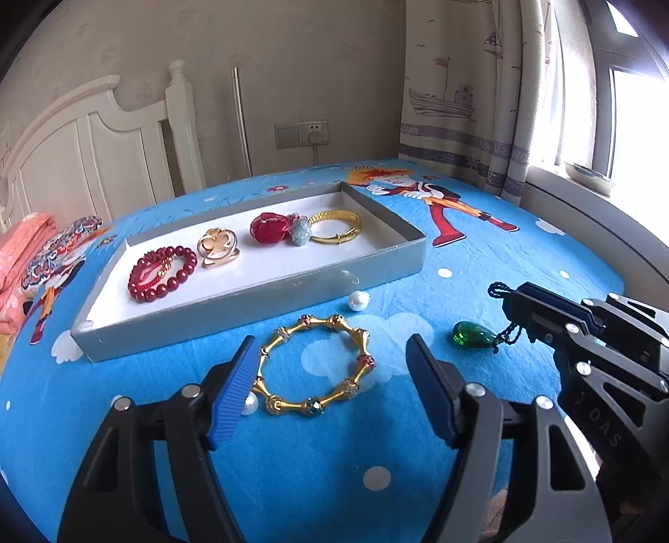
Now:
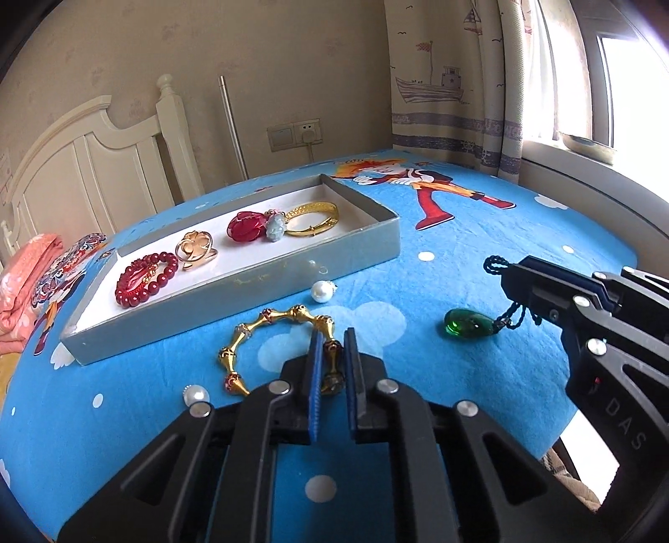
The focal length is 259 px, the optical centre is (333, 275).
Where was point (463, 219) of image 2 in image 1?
[474, 240]
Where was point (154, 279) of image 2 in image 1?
[172, 274]
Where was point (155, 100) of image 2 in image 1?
[165, 85]
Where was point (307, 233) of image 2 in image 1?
[332, 240]
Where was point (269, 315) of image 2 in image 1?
[308, 321]
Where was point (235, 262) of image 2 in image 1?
[260, 263]
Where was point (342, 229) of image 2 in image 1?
[366, 239]
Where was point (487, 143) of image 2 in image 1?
[494, 164]
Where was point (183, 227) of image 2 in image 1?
[198, 221]
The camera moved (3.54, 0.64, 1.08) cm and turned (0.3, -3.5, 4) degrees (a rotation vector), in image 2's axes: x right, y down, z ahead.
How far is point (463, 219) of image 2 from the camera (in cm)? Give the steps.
In image 1: (474, 240)
Lens distortion: too large to triangulate
Depth ≈ 22.8 cm
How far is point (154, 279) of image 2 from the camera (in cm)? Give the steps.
In image 1: (172, 274)
Lens distortion: too large to triangulate
Depth ≈ 21.9 cm
